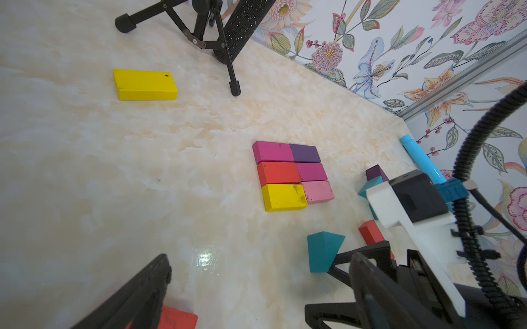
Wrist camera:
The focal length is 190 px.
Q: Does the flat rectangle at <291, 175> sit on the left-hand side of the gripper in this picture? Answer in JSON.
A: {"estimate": false}
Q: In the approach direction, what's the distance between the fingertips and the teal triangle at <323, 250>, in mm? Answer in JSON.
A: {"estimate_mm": 83}
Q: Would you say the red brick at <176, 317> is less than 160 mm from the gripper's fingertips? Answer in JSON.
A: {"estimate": true}
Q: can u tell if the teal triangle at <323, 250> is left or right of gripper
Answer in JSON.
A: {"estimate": "right"}
